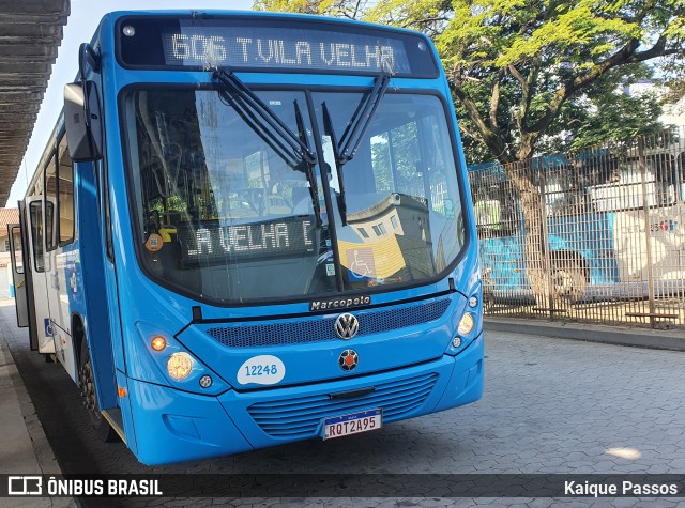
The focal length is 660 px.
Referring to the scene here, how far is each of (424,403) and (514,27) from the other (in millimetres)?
10635

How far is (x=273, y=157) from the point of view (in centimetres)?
431

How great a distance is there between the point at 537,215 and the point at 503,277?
165 cm

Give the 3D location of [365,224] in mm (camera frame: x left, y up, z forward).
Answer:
(-156, 204, 4492)

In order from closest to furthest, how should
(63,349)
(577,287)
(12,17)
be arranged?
(12,17) → (63,349) → (577,287)

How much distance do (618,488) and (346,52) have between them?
3.44 metres

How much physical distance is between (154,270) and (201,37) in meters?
1.58

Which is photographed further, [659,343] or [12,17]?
[659,343]

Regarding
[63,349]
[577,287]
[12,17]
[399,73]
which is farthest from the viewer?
[577,287]

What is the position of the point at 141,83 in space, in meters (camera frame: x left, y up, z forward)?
(1.26, 1.07, 4.16)

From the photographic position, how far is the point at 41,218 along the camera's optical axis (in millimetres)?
7812

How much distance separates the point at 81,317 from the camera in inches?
227

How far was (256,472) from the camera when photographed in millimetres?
4930

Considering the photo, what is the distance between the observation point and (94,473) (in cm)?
533

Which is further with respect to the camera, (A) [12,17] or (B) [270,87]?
(A) [12,17]

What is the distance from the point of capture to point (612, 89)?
17938mm

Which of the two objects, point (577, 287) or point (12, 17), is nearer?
point (12, 17)

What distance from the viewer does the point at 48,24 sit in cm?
610

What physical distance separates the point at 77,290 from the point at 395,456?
3.09 metres

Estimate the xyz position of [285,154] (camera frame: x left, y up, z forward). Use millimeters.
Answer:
(375, 652, 4332)

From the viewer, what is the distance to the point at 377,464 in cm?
489

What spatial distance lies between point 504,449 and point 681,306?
5.36 meters

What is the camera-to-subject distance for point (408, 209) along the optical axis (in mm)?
4750
